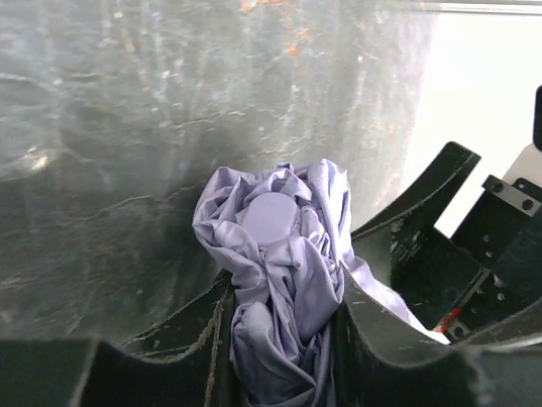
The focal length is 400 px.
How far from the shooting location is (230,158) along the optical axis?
0.542 feet

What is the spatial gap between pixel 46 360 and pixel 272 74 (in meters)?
0.17

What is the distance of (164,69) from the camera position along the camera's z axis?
0.396 feet

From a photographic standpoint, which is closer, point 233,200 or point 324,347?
point 324,347

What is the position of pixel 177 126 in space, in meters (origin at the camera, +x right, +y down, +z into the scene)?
(-0.030, -0.025, 0.131)

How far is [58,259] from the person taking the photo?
3.95 inches

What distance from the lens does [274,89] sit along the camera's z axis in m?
0.19

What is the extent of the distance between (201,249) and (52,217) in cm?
6.8

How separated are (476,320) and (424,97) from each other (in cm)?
68.4

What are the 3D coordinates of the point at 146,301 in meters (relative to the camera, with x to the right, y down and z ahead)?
(-0.042, 0.033, 0.134)

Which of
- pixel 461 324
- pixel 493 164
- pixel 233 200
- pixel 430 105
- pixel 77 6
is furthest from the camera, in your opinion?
pixel 430 105

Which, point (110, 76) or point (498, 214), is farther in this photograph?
point (498, 214)

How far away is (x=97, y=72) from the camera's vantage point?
0.10 m

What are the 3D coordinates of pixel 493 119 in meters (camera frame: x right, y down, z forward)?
(0.436, -0.165, 0.756)

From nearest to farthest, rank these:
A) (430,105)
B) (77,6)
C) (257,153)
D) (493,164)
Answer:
(77,6)
(257,153)
(493,164)
(430,105)

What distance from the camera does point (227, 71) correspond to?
15.1 centimetres

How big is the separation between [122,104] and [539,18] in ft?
2.99

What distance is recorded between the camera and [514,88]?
2.460 feet

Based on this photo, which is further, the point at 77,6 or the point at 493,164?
the point at 493,164

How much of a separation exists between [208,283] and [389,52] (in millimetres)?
338

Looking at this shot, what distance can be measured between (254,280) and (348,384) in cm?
3.5

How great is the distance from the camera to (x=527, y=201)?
8.09 inches

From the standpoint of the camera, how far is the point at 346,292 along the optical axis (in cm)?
10.9
